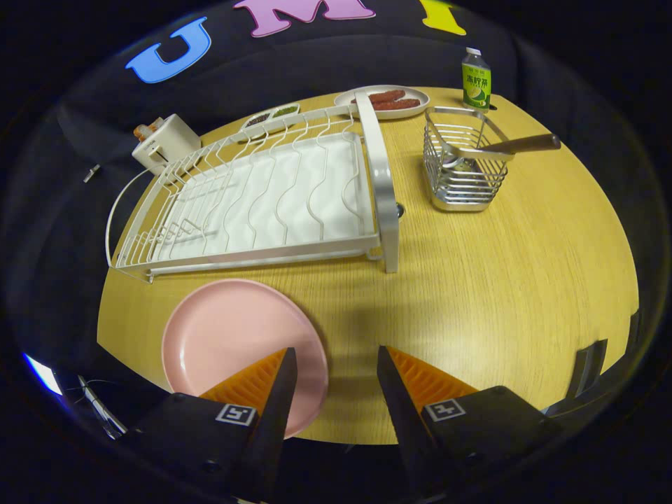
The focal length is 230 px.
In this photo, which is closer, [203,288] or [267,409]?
[267,409]

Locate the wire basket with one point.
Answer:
(464, 175)

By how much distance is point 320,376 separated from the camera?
0.545 feet

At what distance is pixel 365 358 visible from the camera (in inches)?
7.16

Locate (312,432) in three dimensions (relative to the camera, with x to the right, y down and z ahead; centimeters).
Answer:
(-2.3, 19.6, 15.0)

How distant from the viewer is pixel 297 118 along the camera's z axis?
0.940 ft

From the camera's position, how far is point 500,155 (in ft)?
0.463

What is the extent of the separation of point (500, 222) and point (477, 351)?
6.46 inches

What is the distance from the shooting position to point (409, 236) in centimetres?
23.4

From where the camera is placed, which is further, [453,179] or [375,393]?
[453,179]

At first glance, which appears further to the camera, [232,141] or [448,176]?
[232,141]

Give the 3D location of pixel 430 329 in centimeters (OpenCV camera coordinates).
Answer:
(8.5, 7.8, 18.2)

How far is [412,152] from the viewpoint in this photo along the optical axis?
306mm

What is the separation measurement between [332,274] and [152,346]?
1.057 ft

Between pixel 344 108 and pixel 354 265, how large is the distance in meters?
0.257

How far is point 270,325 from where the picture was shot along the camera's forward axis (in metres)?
0.209

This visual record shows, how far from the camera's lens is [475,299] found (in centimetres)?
18.3

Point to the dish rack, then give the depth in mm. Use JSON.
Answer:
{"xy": [261, 196], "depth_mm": 317}

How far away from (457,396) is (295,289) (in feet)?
0.629

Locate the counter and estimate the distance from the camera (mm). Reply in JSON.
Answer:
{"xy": [499, 280], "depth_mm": 185}
